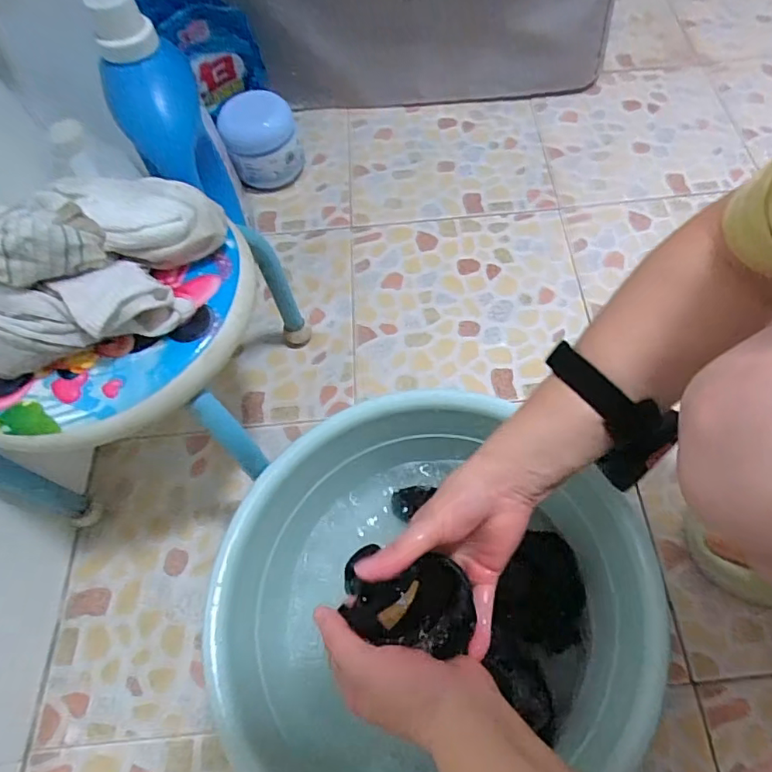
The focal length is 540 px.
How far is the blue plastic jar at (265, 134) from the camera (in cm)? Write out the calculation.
Edges: (241, 93), (285, 187)
Physical size ≈ 15.7 cm
Size in the image = √((285 - 241)² + (187 - 93)²) = 104 px
Distance from the camera = focal length · physical size / size in the image = 540 · 15.7 / 104 = 81.5 cm
